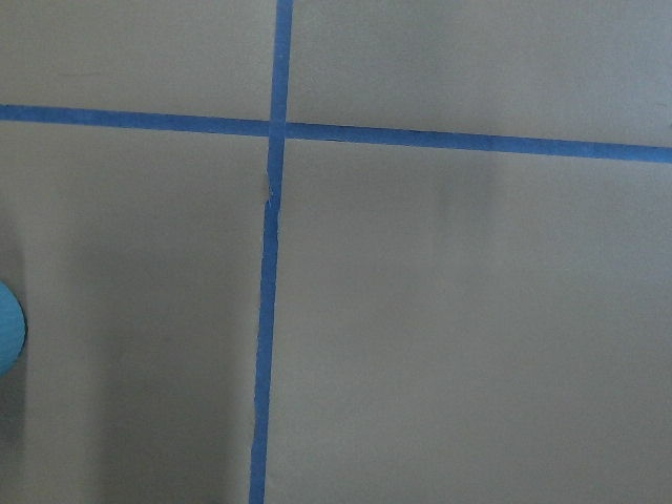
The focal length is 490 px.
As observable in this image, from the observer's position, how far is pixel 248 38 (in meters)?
0.304

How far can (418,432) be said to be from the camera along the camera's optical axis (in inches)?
12.68

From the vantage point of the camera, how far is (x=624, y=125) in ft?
1.034

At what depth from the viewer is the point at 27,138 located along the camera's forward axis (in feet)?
0.995

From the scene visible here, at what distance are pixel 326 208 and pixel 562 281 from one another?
16.3 cm

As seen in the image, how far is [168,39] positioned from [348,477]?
0.999ft

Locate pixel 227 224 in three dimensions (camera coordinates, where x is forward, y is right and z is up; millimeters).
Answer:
(310, -70, 17)

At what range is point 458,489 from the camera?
32.5cm

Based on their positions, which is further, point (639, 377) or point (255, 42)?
point (639, 377)

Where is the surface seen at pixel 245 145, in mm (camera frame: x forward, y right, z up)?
(308, -58, 67)

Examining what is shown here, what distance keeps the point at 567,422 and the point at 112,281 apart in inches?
12.32

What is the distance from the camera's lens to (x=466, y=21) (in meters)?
0.308

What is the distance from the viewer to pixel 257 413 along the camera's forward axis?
318mm

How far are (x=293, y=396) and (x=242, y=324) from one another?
58 millimetres

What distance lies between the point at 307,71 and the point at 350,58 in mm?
29

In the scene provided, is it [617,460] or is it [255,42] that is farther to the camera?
[617,460]

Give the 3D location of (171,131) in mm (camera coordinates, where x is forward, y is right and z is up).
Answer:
(306, -104, 75)

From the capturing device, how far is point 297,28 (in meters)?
0.305

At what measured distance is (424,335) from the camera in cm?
31.9

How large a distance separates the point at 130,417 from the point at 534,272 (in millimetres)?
280
